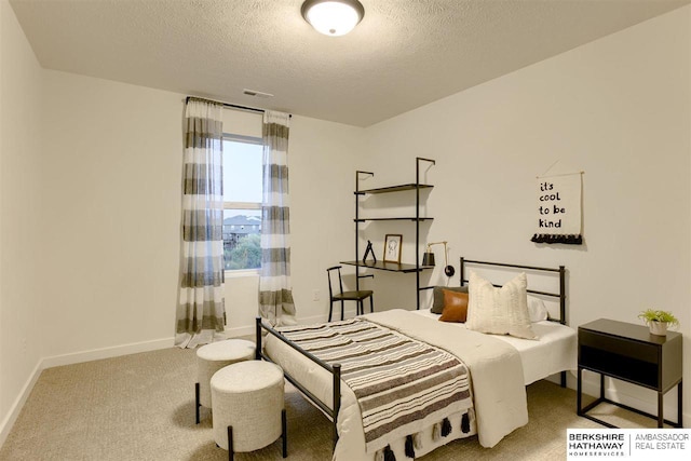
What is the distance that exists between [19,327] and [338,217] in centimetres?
343

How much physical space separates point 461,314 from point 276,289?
2298 millimetres

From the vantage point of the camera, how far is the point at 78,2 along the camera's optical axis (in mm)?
2379

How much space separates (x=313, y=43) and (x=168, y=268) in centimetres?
271

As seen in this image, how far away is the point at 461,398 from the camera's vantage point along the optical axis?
6.70ft

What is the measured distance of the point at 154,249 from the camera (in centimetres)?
384

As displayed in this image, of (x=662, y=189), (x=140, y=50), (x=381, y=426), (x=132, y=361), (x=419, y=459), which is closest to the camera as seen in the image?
(x=381, y=426)

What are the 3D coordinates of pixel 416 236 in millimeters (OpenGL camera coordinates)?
(829, -76, -4258)

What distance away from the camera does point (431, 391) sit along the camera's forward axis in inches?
76.7

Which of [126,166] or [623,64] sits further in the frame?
[126,166]

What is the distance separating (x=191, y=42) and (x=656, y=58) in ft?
11.0

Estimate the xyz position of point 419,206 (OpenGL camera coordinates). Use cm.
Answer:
(88, 28, -430)

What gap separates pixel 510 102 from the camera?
3.38m

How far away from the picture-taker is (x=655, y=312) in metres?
2.33

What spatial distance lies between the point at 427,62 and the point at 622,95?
1.49 m

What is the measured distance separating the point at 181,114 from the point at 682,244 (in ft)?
14.7

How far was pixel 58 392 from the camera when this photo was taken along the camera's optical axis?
9.40ft

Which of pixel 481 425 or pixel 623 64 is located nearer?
pixel 481 425

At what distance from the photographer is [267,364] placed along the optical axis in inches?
88.0

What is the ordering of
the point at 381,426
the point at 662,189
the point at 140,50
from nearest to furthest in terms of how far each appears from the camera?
1. the point at 381,426
2. the point at 662,189
3. the point at 140,50

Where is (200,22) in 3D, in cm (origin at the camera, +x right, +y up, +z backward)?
(-102, 147, -256)

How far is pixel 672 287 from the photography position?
2.42 m

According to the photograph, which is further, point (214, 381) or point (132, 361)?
point (132, 361)
